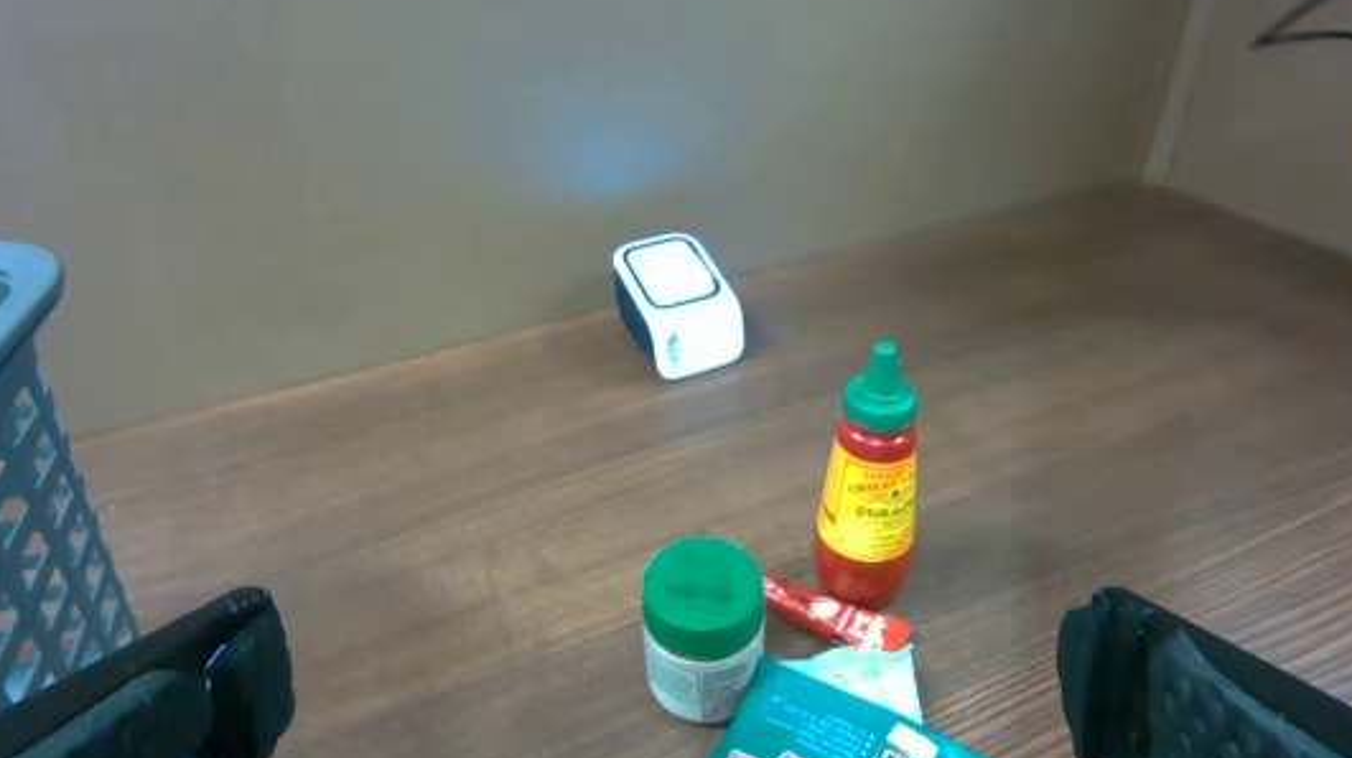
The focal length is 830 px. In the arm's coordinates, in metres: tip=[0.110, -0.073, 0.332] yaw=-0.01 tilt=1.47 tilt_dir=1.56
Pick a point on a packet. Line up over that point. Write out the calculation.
Packet: at (813, 741)
Going straight down, the gripper lands: below the picture
Error right in the picture ≈ 0.051 m
Error up in the picture ≈ 0.170 m
Picture right, in the arm's axes = (cos(yaw), sin(yaw)) = (cos(-0.01), sin(-0.01)) = (1.000, -0.010)
Picture up, in the arm's axes = (-sin(yaw), cos(yaw)) = (0.010, 1.000)
Move = error right × picture right + error up × picture up = 0.051 × (1.000, -0.010) + 0.170 × (0.010, 1.000) = (0.053, 0.169) m
Target = tip + move = (0.110, -0.073) + (0.053, 0.169) = (0.163, 0.096) m
Distance to move = √(0.053² + 0.169²) = 0.177 m
Lined up before the move (within 0.02 m)? 0.177 ≥ 0.02, so no
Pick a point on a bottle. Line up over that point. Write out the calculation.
Bottle: at (869, 497)
Going straight down, the gripper lands: below the picture
Error right in the picture ≈ 0.096 m
Error up in the picture ≈ 0.289 m
Picture right, in the arm's axes = (cos(yaw), sin(yaw)) = (cos(-0.01), sin(-0.01)) = (1.000, -0.010)
Picture up, in the arm's axes = (-sin(yaw), cos(yaw)) = (0.010, 1.000)
Move = error right × picture right + error up × picture up = 0.096 × (1.000, -0.010) + 0.289 × (0.010, 1.000) = (0.099, 0.288) m
Target = tip + move = (0.110, -0.073) + (0.099, 0.288) = (0.209, 0.215) m
Distance to move = √(0.099² + 0.288²) = 0.305 m
Lined up before the move (within 0.02 m)? 0.305 ≥ 0.02, so no
